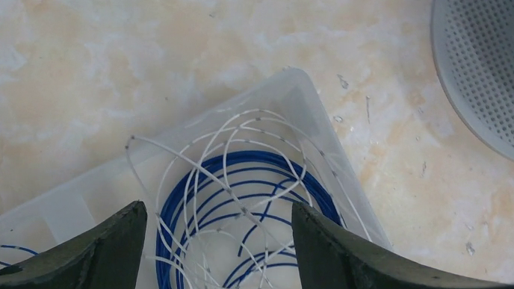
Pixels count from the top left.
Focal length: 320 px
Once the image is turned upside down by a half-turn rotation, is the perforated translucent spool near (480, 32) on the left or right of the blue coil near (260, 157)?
left
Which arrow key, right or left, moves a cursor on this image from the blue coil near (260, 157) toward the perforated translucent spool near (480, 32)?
right
